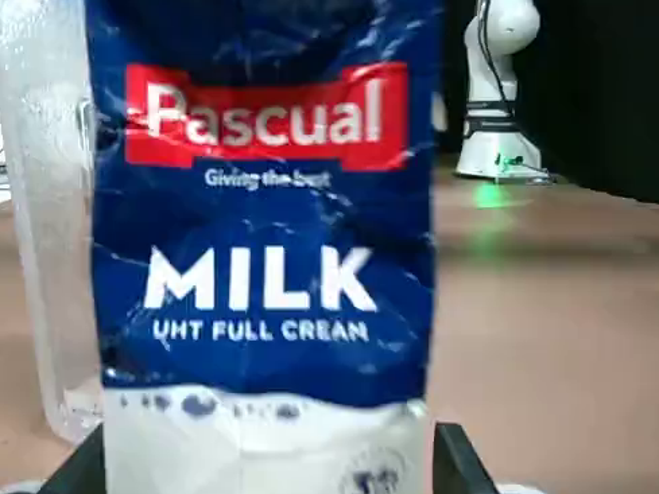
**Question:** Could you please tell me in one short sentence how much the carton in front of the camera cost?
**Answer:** I'm sorry, but the price can't be told from this photo.

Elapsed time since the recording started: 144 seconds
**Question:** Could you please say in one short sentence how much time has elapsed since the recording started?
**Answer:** The elapsed time is 144 seconds.

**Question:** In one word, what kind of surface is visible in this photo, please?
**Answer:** Table

**Question:** Which is nearer to us in this shot, the surface at (57, 185) or the milk at (263, 255)? Answer in a sentence.
**Answer:** The milk at (263, 255) is closer.

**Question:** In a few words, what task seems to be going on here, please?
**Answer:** Gripping a milk carton

